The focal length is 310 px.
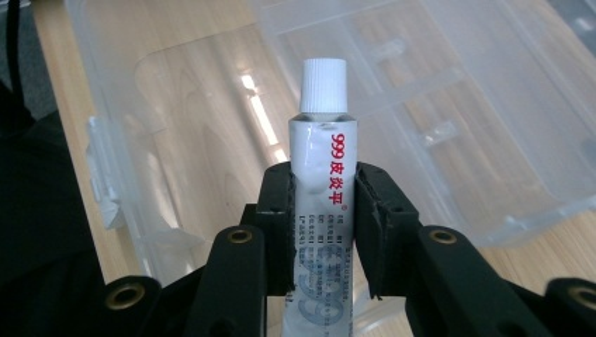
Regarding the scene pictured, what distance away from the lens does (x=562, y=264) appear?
29.8 centimetres

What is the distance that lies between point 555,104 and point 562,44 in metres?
0.094

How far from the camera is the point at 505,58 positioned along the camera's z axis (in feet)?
1.211

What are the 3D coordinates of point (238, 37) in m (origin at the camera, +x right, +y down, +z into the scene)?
(-0.068, -0.150, 0.348)

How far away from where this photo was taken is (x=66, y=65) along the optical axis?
0.319m

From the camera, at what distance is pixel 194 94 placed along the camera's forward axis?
12.65 inches

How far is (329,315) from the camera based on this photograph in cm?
9.4

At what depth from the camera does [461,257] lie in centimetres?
6.3

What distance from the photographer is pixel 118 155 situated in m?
0.202

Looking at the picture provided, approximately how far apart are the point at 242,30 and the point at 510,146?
32.8 cm

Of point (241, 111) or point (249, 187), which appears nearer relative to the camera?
point (249, 187)

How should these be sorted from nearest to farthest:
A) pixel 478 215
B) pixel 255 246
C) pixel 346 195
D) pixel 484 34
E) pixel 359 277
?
pixel 255 246 → pixel 346 195 → pixel 359 277 → pixel 478 215 → pixel 484 34

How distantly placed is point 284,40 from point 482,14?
26.0 cm

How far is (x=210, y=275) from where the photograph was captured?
0.190 feet

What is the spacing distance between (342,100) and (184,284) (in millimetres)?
67

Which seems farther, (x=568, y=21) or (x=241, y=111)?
(x=568, y=21)

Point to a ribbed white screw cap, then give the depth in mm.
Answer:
[324,87], 93 mm

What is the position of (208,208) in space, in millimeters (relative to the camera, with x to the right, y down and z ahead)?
(-83, 38, 287)
